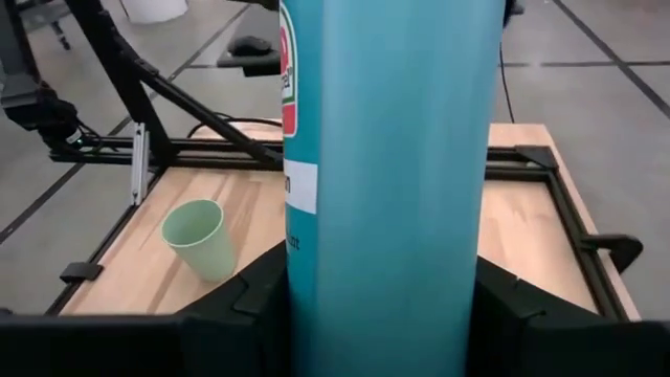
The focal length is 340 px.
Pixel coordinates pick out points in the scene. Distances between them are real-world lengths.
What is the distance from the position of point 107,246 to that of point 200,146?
10.48 inches

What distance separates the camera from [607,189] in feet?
5.660

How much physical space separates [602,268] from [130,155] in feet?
2.843

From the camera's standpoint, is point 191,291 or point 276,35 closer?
point 191,291

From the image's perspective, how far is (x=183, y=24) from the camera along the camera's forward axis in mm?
3857

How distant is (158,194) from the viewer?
654 millimetres

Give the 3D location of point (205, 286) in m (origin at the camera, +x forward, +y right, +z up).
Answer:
(0.497, -0.192, -0.142)

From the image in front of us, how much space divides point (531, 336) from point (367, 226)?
1.30 inches

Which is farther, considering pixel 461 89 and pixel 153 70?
pixel 153 70

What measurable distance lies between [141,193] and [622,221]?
1.955 metres

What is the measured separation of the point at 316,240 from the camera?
6.8 cm

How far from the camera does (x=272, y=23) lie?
106.5cm

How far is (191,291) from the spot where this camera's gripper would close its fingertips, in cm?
46.2

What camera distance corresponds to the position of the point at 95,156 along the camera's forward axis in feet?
2.406

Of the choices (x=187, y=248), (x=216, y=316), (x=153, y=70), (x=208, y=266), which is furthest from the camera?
(x=153, y=70)

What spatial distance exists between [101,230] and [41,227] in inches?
63.41

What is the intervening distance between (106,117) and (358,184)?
9.795 feet

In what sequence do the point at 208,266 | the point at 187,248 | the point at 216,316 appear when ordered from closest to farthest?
1. the point at 216,316
2. the point at 187,248
3. the point at 208,266

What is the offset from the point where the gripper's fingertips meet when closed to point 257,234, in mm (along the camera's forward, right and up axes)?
(453, -141, -54)

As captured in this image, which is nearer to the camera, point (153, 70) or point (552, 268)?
point (552, 268)

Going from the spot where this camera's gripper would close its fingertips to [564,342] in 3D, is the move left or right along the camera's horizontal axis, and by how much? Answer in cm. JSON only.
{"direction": "right", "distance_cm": 2.3}

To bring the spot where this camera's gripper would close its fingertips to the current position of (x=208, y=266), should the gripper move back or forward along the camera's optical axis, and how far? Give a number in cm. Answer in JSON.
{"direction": "forward", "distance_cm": 35.6}

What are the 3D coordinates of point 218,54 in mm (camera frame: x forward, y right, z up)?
(3160, -1103, 1263)

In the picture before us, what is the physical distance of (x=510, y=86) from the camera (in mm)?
2552

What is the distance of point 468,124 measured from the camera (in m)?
0.063

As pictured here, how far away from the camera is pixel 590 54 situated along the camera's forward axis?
9.249 ft

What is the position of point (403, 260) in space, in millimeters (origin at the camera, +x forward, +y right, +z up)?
(65, 13, -14)
